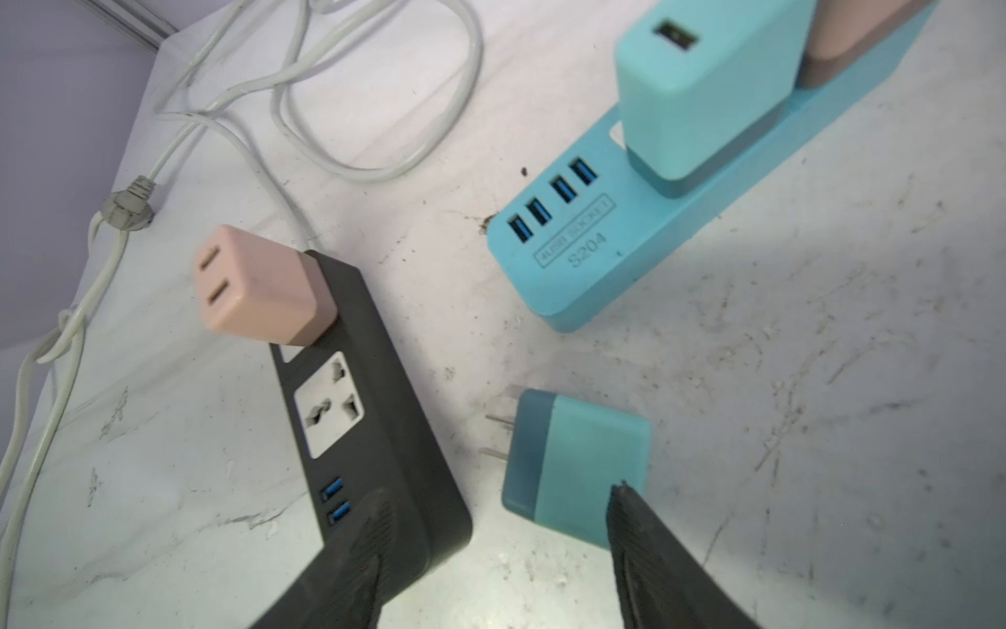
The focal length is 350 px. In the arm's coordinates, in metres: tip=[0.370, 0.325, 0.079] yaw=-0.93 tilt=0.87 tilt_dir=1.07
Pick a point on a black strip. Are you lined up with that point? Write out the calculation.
Black strip: pixel (414, 446)
Going straight down, the gripper lands at: (533, 486)
Error right in the picture: about -0.057 m
Error up in the picture: about 0.010 m
Picture right, in the arm's axes = (cos(yaw), sin(yaw)) = (cos(-0.93), sin(-0.93)) = (0.598, -0.802)
Picture up, in the arm's axes = (-sin(yaw), cos(yaw)) = (0.802, 0.598)
Move = error right * picture right + error up * picture up = -0.057 * (0.598, -0.802) + 0.010 * (0.802, 0.598) = (-0.026, 0.052) m
Goal = tip + move = (0.370, 0.325) + (-0.026, 0.052) = (0.344, 0.377) m
Length of the move = sqrt((-0.026)^2 + 0.052^2) = 0.058 m
Lined up (within 0.02 m)? 0.058 >= 0.02, so no
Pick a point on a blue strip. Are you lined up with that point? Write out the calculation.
Blue strip: pixel (598, 257)
Going straight down, the gripper lands at: (533, 486)
Error right in the picture: about 0.030 m
Error up in the picture: about 0.072 m
Picture right, in the arm's axes = (cos(yaw), sin(yaw)) = (cos(-0.93), sin(-0.93)) = (0.598, -0.802)
Picture up, in the arm's axes = (-sin(yaw), cos(yaw)) = (0.802, 0.598)
Move = error right * picture right + error up * picture up = 0.030 * (0.598, -0.802) + 0.072 * (0.802, 0.598) = (0.076, 0.019) m
Goal = tip + move = (0.370, 0.325) + (0.076, 0.019) = (0.446, 0.344) m
Length of the move = sqrt(0.076^2 + 0.019^2) = 0.078 m
Lined up (within 0.02 m)? 0.078 >= 0.02, so no
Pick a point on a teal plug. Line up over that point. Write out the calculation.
Teal plug: pixel (577, 468)
Going straight down, the gripper lands at: (533, 486)
Error right in the picture: about 0.016 m
Error up in the picture: about 0.006 m
Picture right, in the arm's axes = (cos(yaw), sin(yaw)) = (cos(-0.93), sin(-0.93)) = (0.598, -0.802)
Picture up, in the arm's axes = (-sin(yaw), cos(yaw)) = (0.802, 0.598)
Move = error right * picture right + error up * picture up = 0.016 * (0.598, -0.802) + 0.006 * (0.802, 0.598) = (0.014, -0.009) m
Goal = tip + move = (0.370, 0.325) + (0.014, -0.009) = (0.384, 0.316) m
Length of the move = sqrt(0.014^2 + (-0.009)^2) = 0.017 m
Lined up already (within 0.02 m)? 0.017 < 0.02, so yes
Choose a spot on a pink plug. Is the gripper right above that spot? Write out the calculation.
Pink plug: pixel (261, 289)
Going straight down, the gripper lands at: (533, 486)
Error right in the picture: about -0.095 m
Error up in the picture: about 0.068 m
Picture right, in the arm's axes = (cos(yaw), sin(yaw)) = (cos(-0.93), sin(-0.93)) = (0.598, -0.802)
Picture up, in the arm's axes = (-sin(yaw), cos(yaw)) = (0.802, 0.598)
Move = error right * picture right + error up * picture up = -0.095 * (0.598, -0.802) + 0.068 * (0.802, 0.598) = (-0.002, 0.117) m
Goal = tip + move = (0.370, 0.325) + (-0.002, 0.117) = (0.368, 0.442) m
Length of the move = sqrt((-0.002)^2 + 0.117^2) = 0.117 m
Lined up (within 0.02 m)? 0.117 >= 0.02, so no
